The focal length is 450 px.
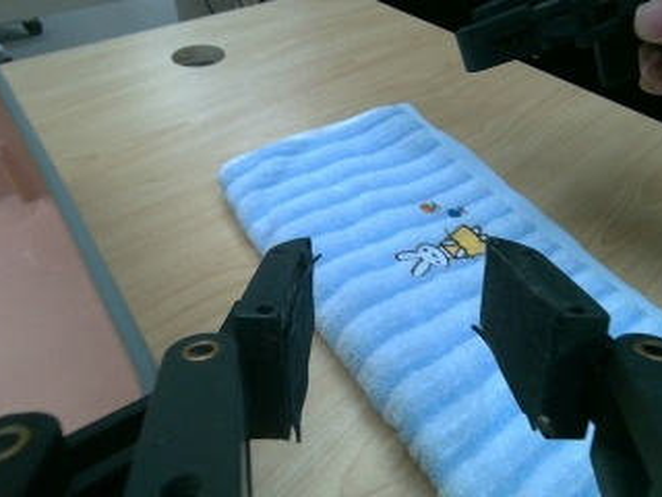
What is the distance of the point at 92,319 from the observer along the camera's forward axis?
0.736ft

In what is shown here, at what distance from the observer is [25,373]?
0.673 ft

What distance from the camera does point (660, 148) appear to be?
337 mm

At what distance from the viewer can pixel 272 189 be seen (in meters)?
0.274

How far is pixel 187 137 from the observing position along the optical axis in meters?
0.339

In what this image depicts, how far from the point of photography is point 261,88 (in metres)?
0.393

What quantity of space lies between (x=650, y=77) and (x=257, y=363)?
0.259m

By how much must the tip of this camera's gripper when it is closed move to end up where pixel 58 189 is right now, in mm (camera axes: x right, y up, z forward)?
(-110, 28, 47)

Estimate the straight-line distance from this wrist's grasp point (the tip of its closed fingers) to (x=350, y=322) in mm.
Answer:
97

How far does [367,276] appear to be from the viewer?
0.739 feet

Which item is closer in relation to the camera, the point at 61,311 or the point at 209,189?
the point at 61,311

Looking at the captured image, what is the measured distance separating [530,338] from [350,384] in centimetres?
14.0

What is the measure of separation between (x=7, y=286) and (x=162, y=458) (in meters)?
0.241

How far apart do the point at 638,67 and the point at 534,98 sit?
164 mm

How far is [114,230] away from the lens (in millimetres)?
272

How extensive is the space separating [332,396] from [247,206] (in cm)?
12.2

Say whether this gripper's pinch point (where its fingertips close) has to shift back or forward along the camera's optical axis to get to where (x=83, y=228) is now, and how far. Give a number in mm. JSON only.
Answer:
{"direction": "forward", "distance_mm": 34}

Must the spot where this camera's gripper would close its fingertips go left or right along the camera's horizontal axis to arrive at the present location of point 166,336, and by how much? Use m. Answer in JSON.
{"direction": "left", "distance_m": 0.095}

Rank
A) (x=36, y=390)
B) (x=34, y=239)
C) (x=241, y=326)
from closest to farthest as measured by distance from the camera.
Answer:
(x=241, y=326), (x=36, y=390), (x=34, y=239)

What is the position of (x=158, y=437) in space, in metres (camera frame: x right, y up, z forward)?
(-0.020, -0.022, 0.052)

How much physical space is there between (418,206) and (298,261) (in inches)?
7.53

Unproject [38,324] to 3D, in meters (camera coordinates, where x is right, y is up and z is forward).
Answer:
(-0.142, -0.037, 0.223)

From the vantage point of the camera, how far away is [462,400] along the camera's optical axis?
18.4 cm

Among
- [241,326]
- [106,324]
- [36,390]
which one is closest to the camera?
[241,326]

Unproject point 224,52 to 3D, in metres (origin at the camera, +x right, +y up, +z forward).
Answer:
(-0.103, 0.190, 0.441)

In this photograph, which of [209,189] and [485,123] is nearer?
[209,189]

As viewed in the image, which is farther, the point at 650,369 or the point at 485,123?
the point at 485,123
